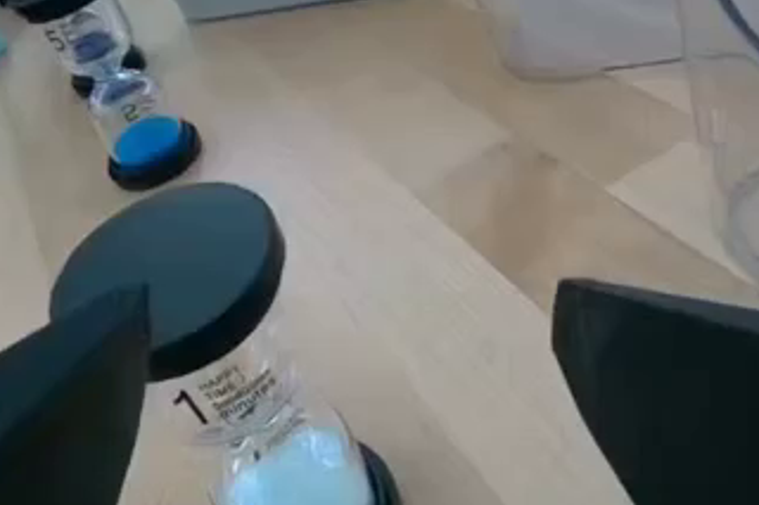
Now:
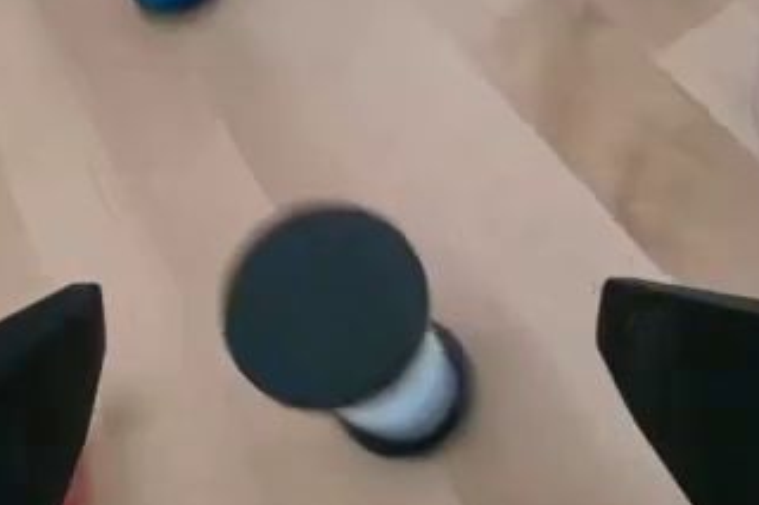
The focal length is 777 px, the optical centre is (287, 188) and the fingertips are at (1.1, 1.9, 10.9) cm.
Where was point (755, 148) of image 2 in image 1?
[722, 260]
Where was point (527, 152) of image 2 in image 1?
[479, 280]
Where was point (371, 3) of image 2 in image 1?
[332, 168]
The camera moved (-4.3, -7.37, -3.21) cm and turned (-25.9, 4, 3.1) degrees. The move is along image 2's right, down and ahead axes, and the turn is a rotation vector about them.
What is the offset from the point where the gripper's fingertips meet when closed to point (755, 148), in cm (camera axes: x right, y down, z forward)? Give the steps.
Same point in image 1: (722, 260)
Lens distortion: small
Corrected for the turn = (722, 260) rotated by (25.9, -4, -3.1) degrees = (673, -124)
Disparity in y = -124 − 148 = -272 px
Pixels from centre = -124 − 188 = -312 px
Depth = (focal length × move down − pixels from centre × move ahead) / disparity = (777 × (-7.37) − (-312) × (-3.21)) / (-272) = (-5726.49 − 1001.52) / (-272) = -6728.01 / (-272) = 24.7 cm
Right of the camera = (x − centre x) × depth / focal length = (755 − 287) × 24.7 / 777 = 14.9 cm
Down from the camera = (y − centre y) × depth / focal length = (148 − 188) × 24.7 / 777 = -1.3 cm
From the fingertips = (right, down, depth) − fingertips = (14.9, -1.3, 24.7) − (1.1, 1.9, 10.9) = (13.8, -3.2, 13.8) cm
Is that point where the fingertips would close? no
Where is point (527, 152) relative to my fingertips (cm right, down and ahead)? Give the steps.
Same point in image 1: (479, 280)
Lens distortion: small
Corrected for the turn = (479, 280) rotated by (25.9, -4, -3.1) degrees = (425, -90)
Disparity in y = -90 − 152 = -242 px
Pixels from centre = -90 − 188 = -278 px
Depth = (focal length × move down − pixels from centre × move ahead) / disparity = (777 × (-7.37) − (-278) × (-3.21)) / (-242) = (-5726.49 − 892.38) / (-242) = -6618.87 / (-242) = 27.4 cm
Right of the camera = (x − centre x) × depth / focal length = (527 − 287) × 27.4 / 777 = 8.5 cm
Down from the camera = (y − centre y) × depth / focal length = (152 − 188) × 27.4 / 777 = -1.3 cm
From the fingertips = (right, down, depth) − fingertips = (8.5, -1.3, 27.4) − (1.1, 1.9, 10.9) = (7.4, -3.2, 16.5) cm
Is that point where the fingertips would close? no
